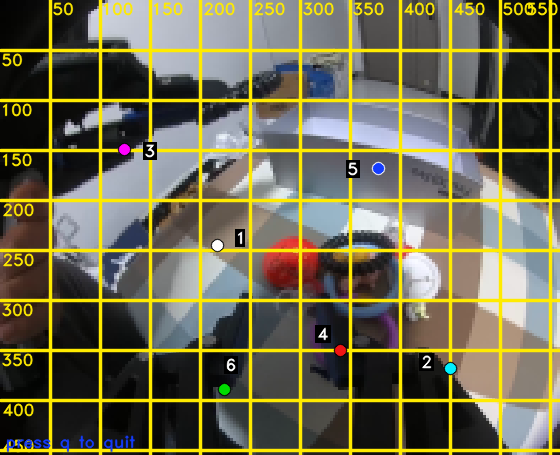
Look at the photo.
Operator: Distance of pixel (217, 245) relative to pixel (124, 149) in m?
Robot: ~0.112 m
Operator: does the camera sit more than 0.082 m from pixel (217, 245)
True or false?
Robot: true
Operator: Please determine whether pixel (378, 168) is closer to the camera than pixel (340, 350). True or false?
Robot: false
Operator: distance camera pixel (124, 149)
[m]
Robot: ~0.101 m
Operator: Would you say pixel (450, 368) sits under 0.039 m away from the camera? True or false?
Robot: false
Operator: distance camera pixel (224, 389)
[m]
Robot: ~0.111 m
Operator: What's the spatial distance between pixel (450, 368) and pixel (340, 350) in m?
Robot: ~0.094 m
